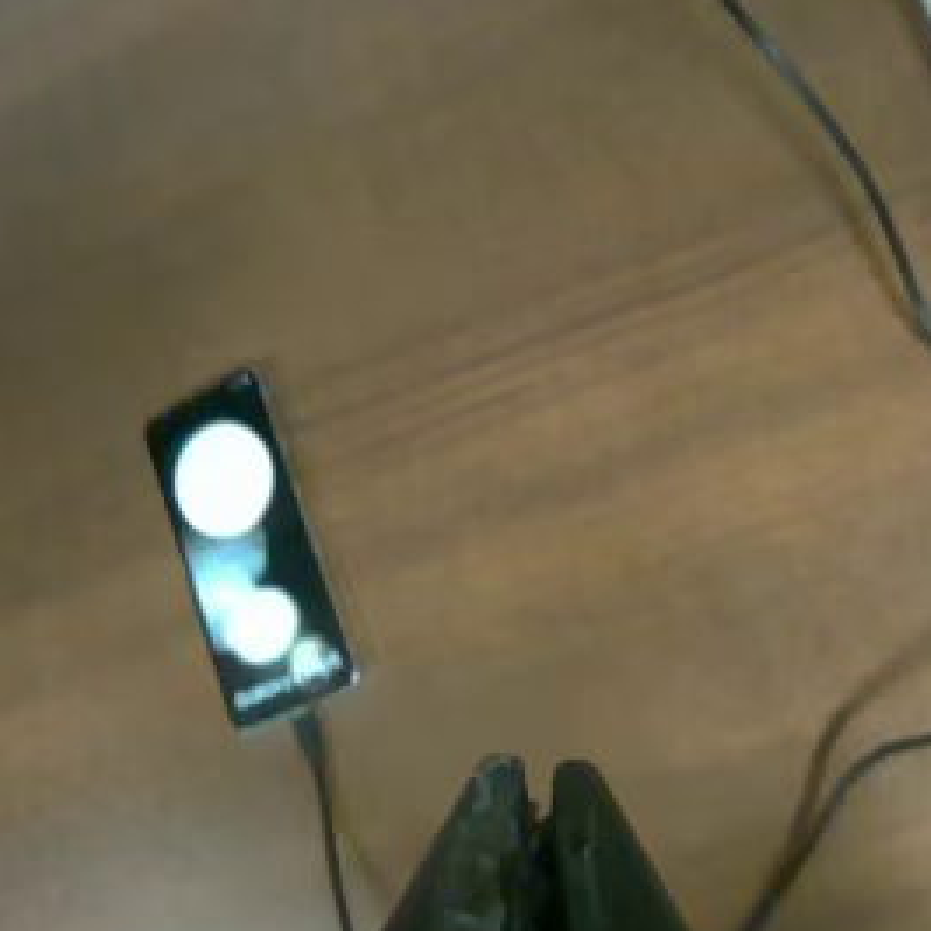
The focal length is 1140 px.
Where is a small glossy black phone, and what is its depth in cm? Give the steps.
Pixel: (271, 628)
Endpoints: (195, 397), (300, 709)
Span in the image = sqrt((300 - 195)^2 + (709 - 397)^2) = 329 px
Real span ≈ 16.5 cm
Distance = focal length * real span / span in the image = 1140 * 16.5 / 329 = 57.2 cm
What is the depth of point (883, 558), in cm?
46.3
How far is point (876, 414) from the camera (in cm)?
47.4
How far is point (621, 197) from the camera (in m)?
0.53
